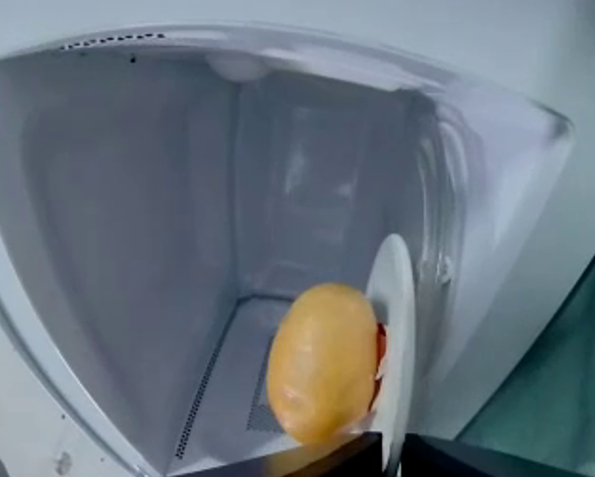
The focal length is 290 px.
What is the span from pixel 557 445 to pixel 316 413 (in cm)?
13.0

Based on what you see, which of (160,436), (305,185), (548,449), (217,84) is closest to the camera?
(548,449)

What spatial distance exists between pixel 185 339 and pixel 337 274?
7.88 inches

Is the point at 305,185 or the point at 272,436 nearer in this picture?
the point at 272,436

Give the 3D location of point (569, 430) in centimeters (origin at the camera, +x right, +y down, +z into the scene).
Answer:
(11.9, 8.7, 7.2)

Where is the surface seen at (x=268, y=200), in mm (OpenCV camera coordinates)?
(-35, -46, 364)

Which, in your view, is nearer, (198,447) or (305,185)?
(198,447)

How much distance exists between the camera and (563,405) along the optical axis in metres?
0.08

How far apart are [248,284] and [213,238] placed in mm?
98

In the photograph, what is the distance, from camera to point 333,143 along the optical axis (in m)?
0.32

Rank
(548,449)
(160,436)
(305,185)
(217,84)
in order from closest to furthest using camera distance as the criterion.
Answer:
(548,449) < (160,436) < (217,84) < (305,185)

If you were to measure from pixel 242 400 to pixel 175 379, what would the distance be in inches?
2.78

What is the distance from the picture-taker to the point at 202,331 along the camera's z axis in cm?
32.4

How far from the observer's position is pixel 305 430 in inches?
5.53

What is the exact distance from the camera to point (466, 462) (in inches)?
2.20

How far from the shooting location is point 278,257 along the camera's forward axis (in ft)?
1.30

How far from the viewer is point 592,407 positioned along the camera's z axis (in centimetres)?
6.4

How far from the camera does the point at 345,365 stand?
0.14m

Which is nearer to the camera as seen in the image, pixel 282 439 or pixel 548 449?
pixel 548 449

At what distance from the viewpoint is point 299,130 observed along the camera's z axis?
323 mm

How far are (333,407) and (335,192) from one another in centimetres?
25.6

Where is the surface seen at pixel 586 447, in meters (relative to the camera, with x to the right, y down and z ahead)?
(0.118, 0.089, 0.059)

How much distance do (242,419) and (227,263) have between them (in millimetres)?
187
